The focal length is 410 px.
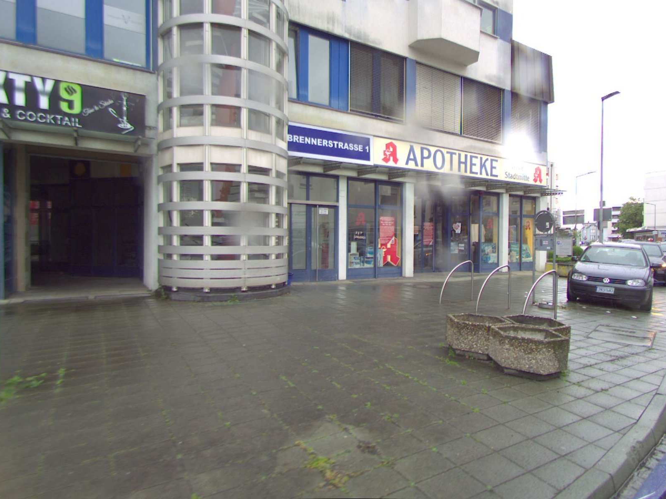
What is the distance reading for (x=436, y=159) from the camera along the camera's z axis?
1377 centimetres

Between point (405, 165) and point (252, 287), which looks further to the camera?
point (405, 165)

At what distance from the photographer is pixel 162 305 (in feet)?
25.5

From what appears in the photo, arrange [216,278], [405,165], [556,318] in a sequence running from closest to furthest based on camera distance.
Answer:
[556,318]
[216,278]
[405,165]

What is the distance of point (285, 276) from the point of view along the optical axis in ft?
31.3

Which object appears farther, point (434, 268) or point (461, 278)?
point (434, 268)

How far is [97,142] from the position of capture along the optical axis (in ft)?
29.7

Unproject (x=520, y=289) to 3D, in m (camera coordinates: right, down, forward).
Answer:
(5.28, 1.07, 11.41)

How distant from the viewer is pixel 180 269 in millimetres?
9695

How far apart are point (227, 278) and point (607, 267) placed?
335 inches

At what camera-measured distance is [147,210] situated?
35.3 ft

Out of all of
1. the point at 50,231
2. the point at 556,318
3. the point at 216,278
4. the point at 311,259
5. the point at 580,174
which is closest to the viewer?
the point at 556,318

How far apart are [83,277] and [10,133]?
5.88 m

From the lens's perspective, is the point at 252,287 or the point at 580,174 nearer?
the point at 252,287

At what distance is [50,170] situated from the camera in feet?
50.6

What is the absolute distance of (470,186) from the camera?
14821 millimetres

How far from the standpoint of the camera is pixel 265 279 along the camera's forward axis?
8856 mm

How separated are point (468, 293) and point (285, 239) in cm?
461

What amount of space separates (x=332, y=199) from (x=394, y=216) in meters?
2.21

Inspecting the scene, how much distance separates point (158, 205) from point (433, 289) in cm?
685

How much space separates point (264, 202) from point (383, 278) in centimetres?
515

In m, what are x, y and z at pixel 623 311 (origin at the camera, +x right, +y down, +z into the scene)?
(6.18, 1.28, 8.52)

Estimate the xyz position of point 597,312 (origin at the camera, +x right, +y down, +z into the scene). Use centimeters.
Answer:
(536, 124, 813)
